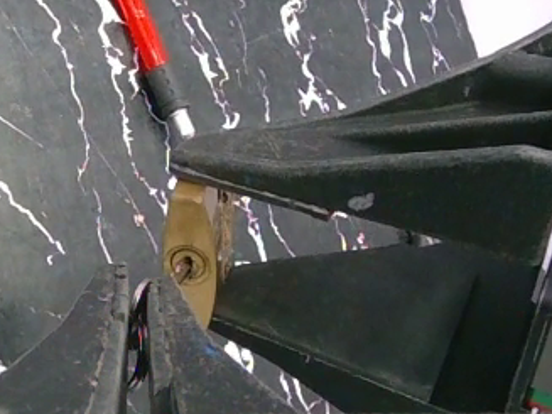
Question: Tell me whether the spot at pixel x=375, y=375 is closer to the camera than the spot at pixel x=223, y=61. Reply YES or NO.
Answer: YES

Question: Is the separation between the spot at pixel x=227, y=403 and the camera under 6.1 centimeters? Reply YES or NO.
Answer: NO

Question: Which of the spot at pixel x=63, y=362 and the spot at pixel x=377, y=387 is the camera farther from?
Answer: The spot at pixel x=377, y=387 sits farther back.

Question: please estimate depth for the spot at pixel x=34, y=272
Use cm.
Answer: The camera is 31.4 centimeters from the spot at pixel x=34, y=272.

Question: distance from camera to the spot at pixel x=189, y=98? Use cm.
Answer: The depth is 40.9 centimeters.

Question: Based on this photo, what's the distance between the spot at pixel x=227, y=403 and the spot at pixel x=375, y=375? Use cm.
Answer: 9.5 centimeters or so.

